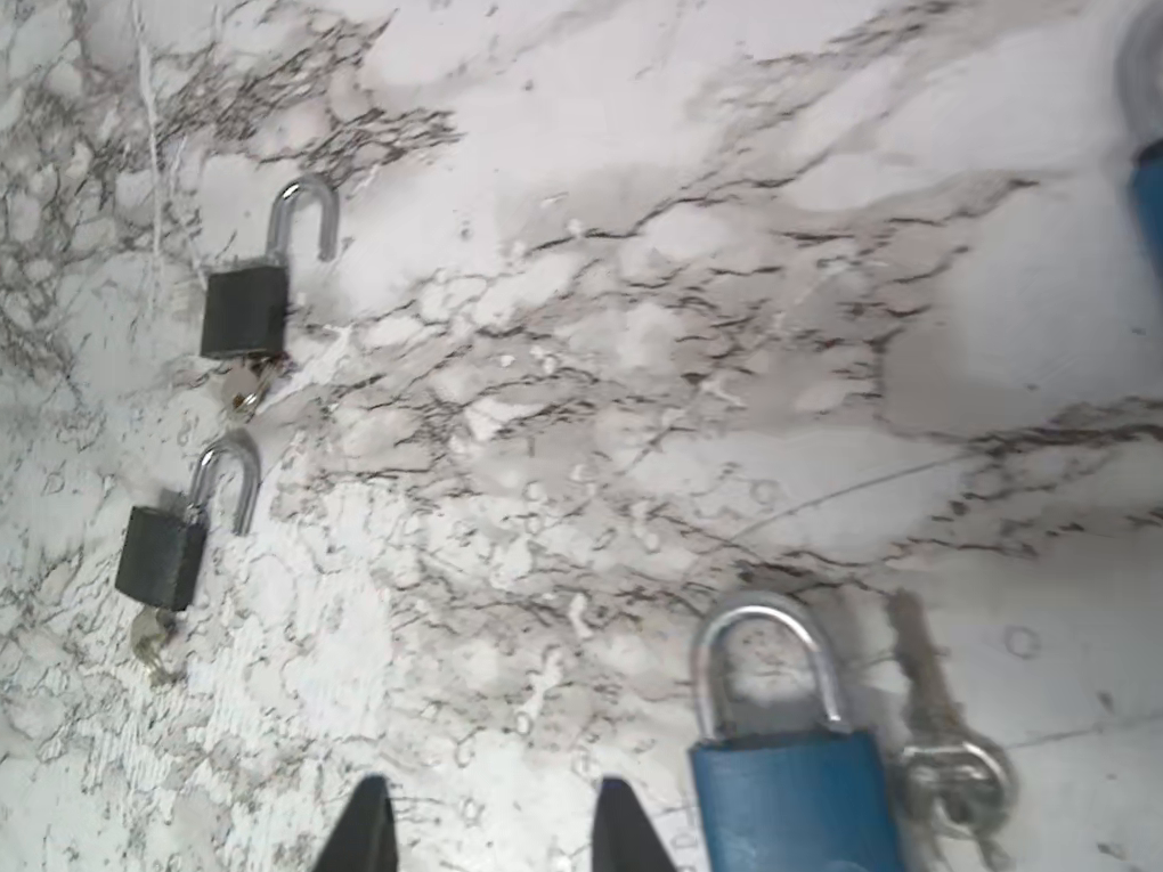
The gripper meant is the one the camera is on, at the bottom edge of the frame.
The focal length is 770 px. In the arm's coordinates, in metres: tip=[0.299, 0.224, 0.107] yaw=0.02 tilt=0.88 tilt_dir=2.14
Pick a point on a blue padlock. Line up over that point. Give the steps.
Blue padlock: pixel (805, 852)
Spot straight below the gripper: (699, 724)
Error right in the image: about 0.021 m
Error up in the image: about -0.019 m
Image right, in the arm's axes = (cos(yaw), sin(yaw)) = (cos(0.02), sin(0.02)) = (1.000, 0.020)
Image up, in the arm's axes = (-sin(yaw), cos(yaw)) = (-0.020, 1.000)
Move = error right * image right + error up * image up = 0.021 * (1.000, 0.020) + (-0.019) * (-0.020, 1.000) = (0.021, -0.019) m
New position = tip + move = (0.299, 0.224) + (0.021, -0.019) = (0.320, 0.205) m
Length of the move = sqrt(0.021^2 + (-0.019)^2) = 0.028 m
Lined up before the move (within 0.02 m)? 0.028 >= 0.02, so no
